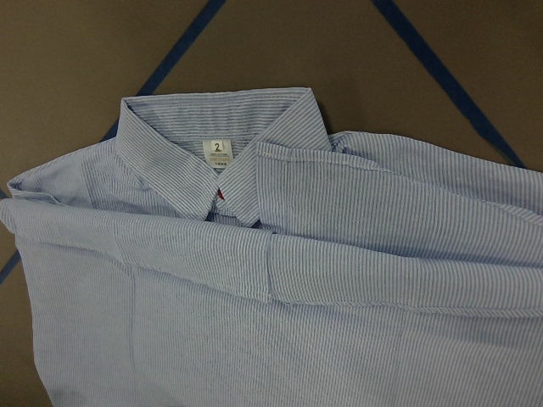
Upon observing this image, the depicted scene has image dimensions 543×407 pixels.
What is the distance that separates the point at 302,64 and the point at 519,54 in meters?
0.14

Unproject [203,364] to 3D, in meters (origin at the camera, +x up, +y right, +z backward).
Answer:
(-0.155, -0.066, -0.375)

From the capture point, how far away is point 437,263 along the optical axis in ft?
0.88

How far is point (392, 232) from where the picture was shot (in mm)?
282

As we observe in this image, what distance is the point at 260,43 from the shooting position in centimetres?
28.5

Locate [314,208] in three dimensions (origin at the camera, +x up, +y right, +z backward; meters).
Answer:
(-0.004, 0.032, -0.297)

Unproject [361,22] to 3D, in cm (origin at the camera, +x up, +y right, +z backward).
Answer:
(12.0, 6.0, -26.2)

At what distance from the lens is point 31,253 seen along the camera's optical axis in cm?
41.4

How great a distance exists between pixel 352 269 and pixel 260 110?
13.6cm

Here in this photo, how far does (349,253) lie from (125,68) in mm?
233

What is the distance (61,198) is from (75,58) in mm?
135

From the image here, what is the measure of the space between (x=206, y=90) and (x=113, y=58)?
87 millimetres

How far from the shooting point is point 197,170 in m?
0.33

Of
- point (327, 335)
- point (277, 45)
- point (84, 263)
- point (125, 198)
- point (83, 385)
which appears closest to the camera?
point (277, 45)

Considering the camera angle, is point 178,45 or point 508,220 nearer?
point 508,220

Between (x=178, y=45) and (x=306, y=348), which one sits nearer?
(x=178, y=45)

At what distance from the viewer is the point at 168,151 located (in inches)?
12.75

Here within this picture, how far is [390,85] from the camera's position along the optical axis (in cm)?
26.8

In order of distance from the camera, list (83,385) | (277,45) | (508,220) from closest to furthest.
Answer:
(508,220) → (277,45) → (83,385)

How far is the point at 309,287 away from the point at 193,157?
14.1 cm

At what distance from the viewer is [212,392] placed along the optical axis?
381 mm

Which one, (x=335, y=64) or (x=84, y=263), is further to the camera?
(x=84, y=263)

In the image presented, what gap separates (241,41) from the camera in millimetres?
289
